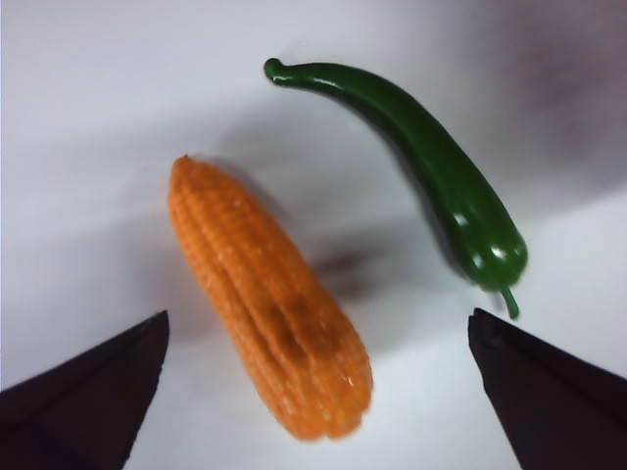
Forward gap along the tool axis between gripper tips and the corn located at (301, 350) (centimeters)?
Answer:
Around 2 cm to go.
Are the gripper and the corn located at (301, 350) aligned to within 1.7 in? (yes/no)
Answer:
yes
